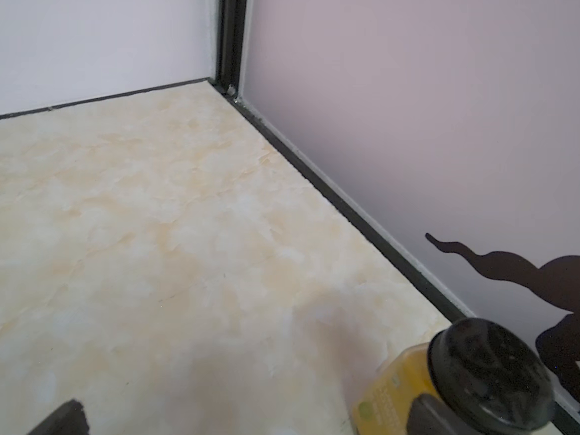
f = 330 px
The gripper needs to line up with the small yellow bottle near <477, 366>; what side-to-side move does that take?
Right: 9.6 cm
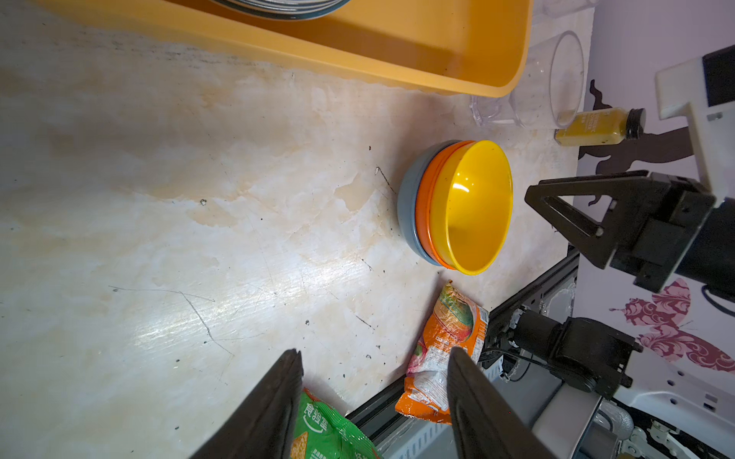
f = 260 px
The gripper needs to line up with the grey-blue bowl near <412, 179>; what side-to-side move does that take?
Right: 4.0 cm
